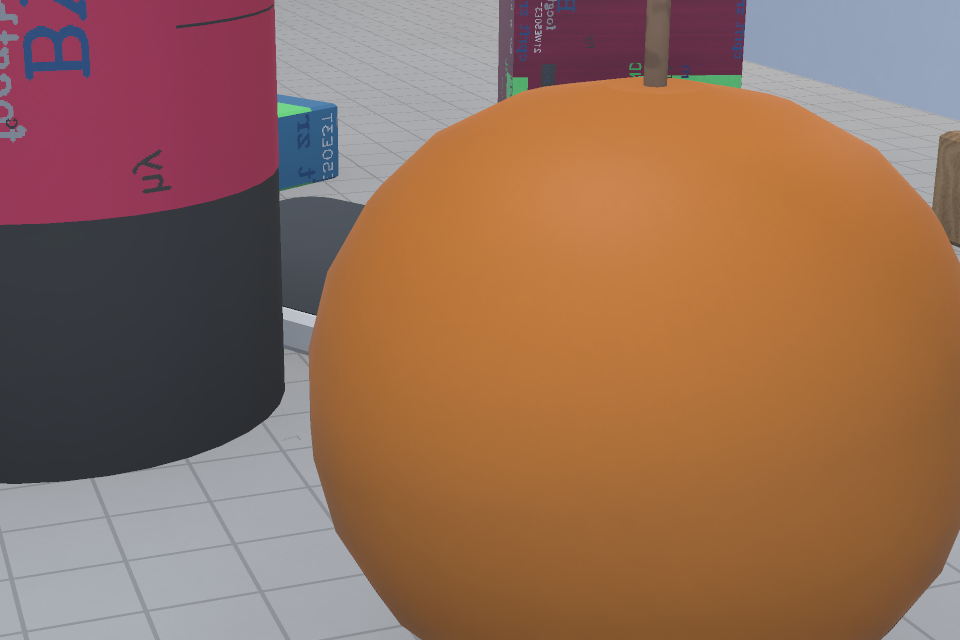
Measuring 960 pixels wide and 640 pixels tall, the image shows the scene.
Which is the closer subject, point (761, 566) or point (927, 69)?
point (761, 566)

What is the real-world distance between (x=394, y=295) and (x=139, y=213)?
0.087m

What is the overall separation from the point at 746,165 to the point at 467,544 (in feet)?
0.147

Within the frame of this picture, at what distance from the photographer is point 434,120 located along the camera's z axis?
0.513 meters

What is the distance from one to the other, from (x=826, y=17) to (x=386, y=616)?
4.861 metres

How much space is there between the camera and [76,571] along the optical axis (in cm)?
20.9

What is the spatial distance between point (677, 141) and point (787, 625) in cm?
4.7

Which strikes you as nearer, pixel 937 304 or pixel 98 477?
pixel 937 304

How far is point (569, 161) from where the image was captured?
152 millimetres

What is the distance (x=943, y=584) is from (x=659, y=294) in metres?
0.088

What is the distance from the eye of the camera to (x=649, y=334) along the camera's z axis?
0.142m

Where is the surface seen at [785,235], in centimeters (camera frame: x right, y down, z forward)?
(2.8, -0.8, 14.7)

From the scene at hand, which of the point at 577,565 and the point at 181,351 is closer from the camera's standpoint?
the point at 577,565

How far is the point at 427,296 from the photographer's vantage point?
0.151 meters

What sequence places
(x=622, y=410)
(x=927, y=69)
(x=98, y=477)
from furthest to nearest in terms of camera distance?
(x=927, y=69) > (x=98, y=477) > (x=622, y=410)

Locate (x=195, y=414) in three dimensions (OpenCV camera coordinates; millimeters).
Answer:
(-44, 15, 245)

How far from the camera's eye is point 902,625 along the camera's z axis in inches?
7.80

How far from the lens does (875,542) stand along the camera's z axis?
14.9 cm

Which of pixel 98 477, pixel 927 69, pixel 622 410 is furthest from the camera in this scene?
pixel 927 69

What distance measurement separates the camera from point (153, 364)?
0.238 meters

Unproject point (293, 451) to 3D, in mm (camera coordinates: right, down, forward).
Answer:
(-29, 21, 249)

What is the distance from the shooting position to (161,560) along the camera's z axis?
213 mm

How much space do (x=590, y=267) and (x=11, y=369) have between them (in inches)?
4.61
